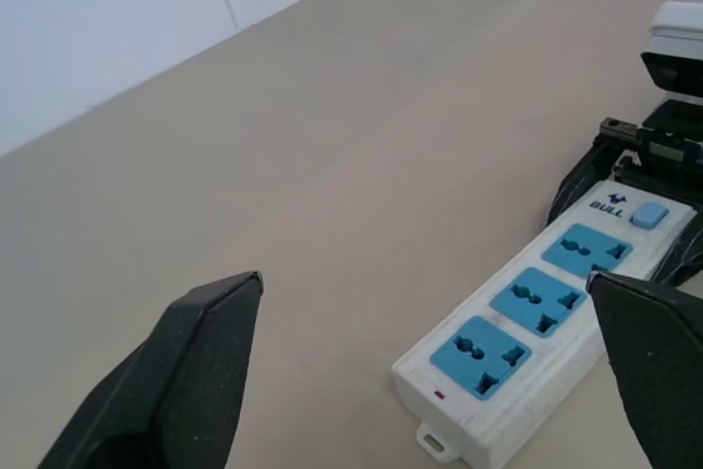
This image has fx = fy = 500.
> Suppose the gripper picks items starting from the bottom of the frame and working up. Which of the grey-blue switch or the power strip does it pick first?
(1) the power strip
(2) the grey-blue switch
(1) the power strip
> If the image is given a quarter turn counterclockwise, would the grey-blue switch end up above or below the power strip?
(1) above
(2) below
(1) above
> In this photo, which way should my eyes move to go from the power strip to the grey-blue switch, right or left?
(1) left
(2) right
(2) right
